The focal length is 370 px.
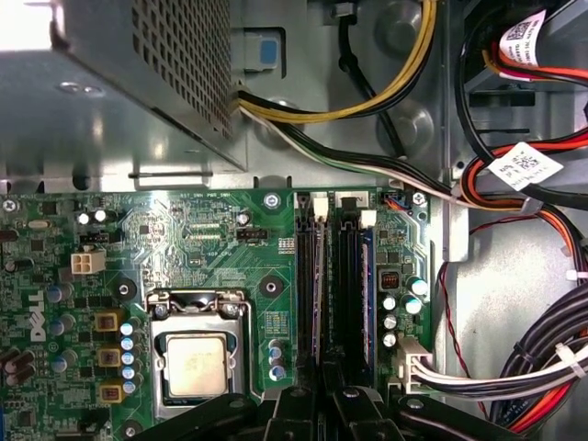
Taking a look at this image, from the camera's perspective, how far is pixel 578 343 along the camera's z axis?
131 mm

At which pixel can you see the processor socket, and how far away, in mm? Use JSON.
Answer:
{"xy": [195, 363], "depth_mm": 181}

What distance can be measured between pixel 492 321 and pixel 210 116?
18.4 centimetres

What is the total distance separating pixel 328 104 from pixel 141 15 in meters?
0.139

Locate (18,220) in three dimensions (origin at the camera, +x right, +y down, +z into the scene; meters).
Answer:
(-0.140, -0.002, 0.184)

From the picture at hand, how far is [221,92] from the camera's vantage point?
132 millimetres

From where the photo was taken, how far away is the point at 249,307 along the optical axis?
0.183 meters

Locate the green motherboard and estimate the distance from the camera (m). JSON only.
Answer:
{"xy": [211, 239], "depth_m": 0.184}

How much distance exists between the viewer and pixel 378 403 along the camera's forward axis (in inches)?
3.99

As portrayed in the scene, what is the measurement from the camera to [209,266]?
0.605ft

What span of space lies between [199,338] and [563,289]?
20.0 cm

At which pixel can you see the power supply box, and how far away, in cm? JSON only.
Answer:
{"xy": [118, 84], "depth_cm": 5.4}

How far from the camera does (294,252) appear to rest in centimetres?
18.2

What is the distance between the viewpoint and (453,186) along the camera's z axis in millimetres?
182

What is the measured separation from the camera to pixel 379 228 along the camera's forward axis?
183 mm

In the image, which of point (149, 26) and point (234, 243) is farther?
point (234, 243)

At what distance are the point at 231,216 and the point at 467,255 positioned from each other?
0.123 m

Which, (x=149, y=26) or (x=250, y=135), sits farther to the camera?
(x=250, y=135)

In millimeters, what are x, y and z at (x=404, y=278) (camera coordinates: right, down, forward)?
(56, 27, 182)

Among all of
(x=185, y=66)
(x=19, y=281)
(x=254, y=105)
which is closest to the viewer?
(x=185, y=66)
